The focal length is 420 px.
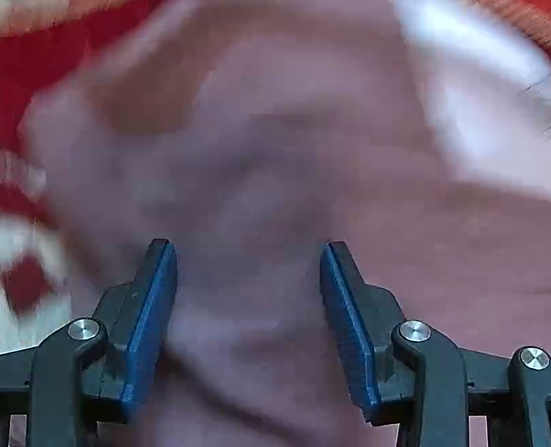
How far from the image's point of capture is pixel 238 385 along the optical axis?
0.115 meters

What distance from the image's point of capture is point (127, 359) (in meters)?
0.076

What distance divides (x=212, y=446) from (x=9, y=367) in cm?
6.4

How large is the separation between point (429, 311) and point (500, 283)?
4.5 centimetres

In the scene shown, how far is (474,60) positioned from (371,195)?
7.2 centimetres

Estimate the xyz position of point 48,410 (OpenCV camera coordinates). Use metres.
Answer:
(-0.037, 0.034, 0.058)

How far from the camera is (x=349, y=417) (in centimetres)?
11.8

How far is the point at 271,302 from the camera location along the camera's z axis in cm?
12.2

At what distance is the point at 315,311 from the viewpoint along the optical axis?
0.404ft

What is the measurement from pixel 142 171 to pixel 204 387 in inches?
2.74

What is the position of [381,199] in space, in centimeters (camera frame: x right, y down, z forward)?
(3.6, -0.8, 13.8)

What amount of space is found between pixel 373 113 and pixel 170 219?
7.6 centimetres

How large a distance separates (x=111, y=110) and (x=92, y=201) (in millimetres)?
32

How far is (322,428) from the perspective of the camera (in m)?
0.116

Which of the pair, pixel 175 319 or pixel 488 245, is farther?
pixel 488 245

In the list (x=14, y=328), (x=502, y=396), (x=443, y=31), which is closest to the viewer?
(x=502, y=396)

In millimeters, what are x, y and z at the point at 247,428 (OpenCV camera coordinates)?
(-7, 62, 114)

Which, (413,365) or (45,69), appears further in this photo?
(45,69)

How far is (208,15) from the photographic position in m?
0.126

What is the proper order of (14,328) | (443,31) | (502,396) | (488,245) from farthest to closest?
(488,245)
(443,31)
(14,328)
(502,396)

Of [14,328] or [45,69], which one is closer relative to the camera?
[14,328]

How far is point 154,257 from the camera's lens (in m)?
0.109

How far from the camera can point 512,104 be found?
152mm
